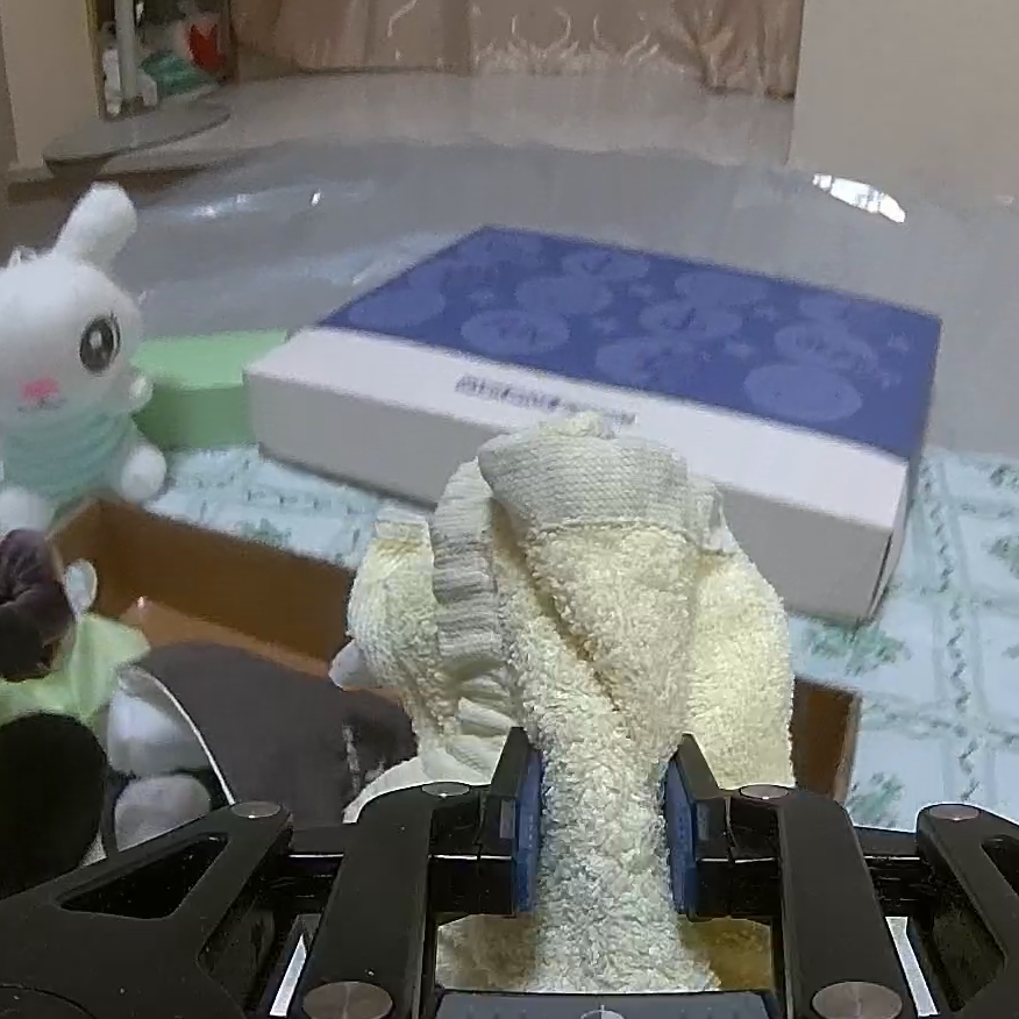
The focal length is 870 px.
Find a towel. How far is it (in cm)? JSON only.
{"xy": [579, 598], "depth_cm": 14.2}
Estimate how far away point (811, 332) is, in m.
0.51
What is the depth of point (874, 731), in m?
0.33
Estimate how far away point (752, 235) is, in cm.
78.7
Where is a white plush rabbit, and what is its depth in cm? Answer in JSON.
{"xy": [36, 340], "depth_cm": 36.5}
